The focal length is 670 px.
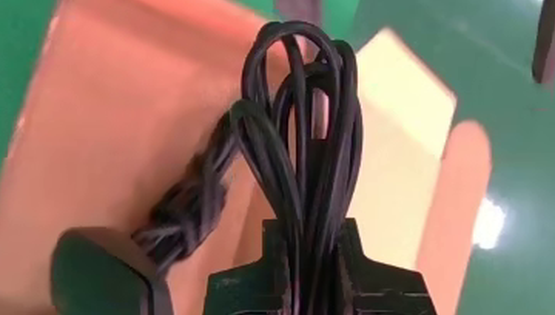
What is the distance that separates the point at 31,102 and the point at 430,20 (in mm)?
346

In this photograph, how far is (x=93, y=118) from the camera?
43.2cm

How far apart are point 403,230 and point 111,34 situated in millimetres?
272

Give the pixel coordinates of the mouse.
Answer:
(107, 301)

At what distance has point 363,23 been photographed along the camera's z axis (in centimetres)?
55.5

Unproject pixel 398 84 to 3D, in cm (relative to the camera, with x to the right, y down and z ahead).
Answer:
(9.0, -5.3, 51.2)

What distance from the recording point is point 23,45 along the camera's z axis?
1.371 ft

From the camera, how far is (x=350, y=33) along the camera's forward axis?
21.55 inches

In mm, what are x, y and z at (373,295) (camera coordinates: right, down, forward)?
(18, 26, 124)

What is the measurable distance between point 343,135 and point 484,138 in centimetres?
48.9

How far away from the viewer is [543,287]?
65.9 cm

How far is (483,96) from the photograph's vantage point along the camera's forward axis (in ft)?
2.056

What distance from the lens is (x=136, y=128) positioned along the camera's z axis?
44.7 centimetres

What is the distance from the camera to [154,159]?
1.481 ft

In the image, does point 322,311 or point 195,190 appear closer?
point 322,311

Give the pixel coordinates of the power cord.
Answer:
(306, 155)

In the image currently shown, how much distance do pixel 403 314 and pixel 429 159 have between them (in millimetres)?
458
